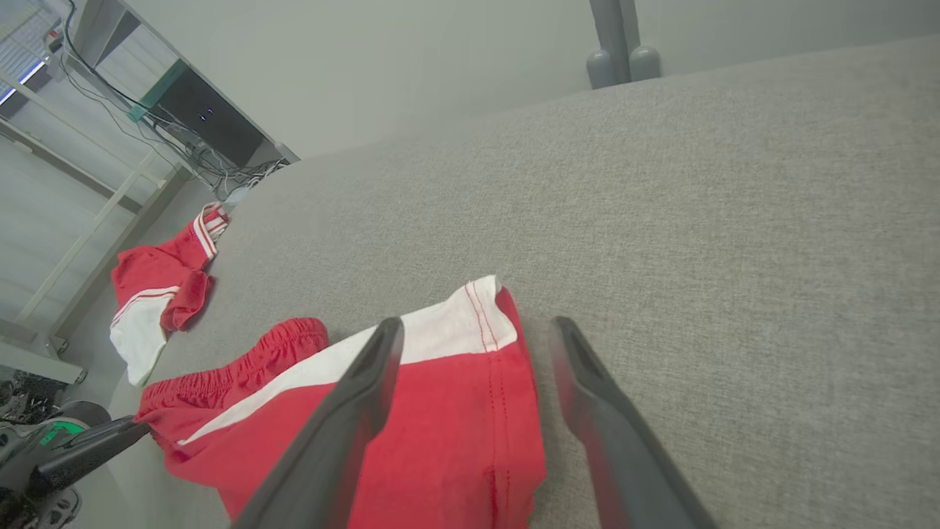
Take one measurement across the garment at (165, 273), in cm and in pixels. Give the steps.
Real span ≈ 24.6 cm
Endpoints: (112, 342), (220, 204)
Span in the image = sqrt((220 - 112)^2 + (342 - 204)^2) = 175 px
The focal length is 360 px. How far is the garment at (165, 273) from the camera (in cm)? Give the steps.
Distance from the camera = focal length * real span / span in the image = 360 * 24.6 / 175 = 50.6 cm
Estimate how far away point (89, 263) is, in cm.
211.8
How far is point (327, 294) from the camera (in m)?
0.308
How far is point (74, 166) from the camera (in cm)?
194.7
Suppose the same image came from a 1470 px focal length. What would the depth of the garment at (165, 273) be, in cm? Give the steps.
Distance from the camera = focal length * real span / span in the image = 1470 * 24.6 / 175 = 206.6 cm
